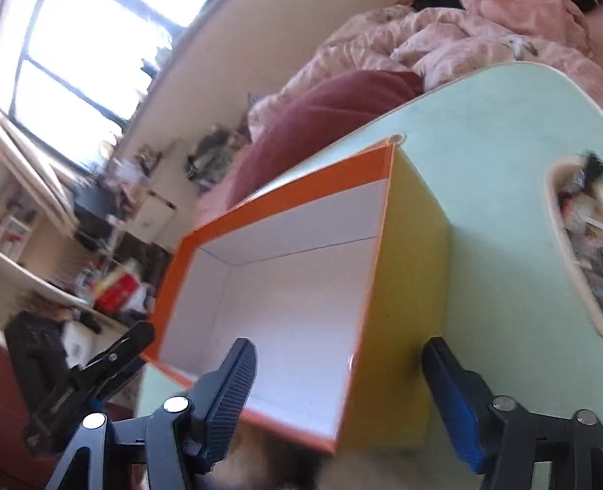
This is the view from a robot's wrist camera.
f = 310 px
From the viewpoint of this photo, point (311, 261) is twenty-two centimetres away.
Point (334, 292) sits nineteen centimetres from the camera.
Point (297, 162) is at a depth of thirty-four centimetres.
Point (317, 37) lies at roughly one hundred five centimetres from the camera.
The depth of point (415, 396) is eleven centimetres.
